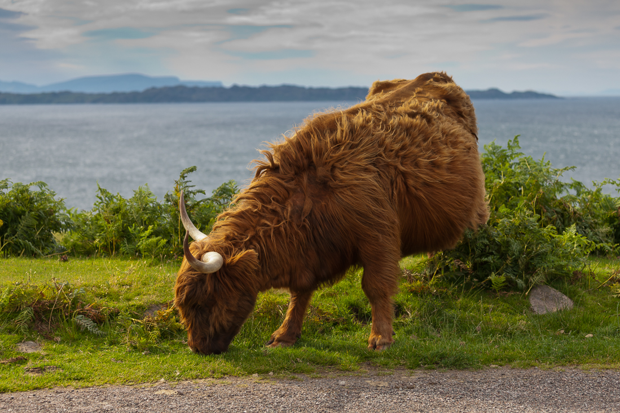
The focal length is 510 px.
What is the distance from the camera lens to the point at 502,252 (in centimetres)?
697

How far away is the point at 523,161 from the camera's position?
9258 millimetres

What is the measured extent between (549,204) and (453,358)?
4.80 metres

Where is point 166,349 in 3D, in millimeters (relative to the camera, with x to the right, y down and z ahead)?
(-1469, 1463, 5227)

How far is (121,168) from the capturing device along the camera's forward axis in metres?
51.5

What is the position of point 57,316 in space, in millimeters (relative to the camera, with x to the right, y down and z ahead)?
(-2756, 1202, 5594)

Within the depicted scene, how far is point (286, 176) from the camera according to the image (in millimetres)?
5191

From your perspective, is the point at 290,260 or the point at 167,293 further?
the point at 167,293

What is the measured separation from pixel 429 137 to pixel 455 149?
17.4 inches

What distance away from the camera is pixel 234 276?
15.1ft

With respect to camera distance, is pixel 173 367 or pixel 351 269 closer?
pixel 173 367

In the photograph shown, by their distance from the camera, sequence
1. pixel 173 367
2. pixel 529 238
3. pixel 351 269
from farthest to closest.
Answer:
pixel 529 238 → pixel 351 269 → pixel 173 367

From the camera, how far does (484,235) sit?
7020 mm

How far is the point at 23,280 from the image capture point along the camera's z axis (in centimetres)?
625

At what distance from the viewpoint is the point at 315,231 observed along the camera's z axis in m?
4.98

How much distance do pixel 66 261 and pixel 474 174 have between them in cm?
606

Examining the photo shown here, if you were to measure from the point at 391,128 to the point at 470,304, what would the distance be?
2518mm

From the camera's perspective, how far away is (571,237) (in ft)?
24.0

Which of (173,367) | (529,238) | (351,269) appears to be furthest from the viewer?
(529,238)

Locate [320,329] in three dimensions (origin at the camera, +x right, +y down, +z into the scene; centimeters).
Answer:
(13, 145, 600)

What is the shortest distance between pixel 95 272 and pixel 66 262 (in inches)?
36.1

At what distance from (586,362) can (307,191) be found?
321 cm

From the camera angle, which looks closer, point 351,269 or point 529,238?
point 351,269
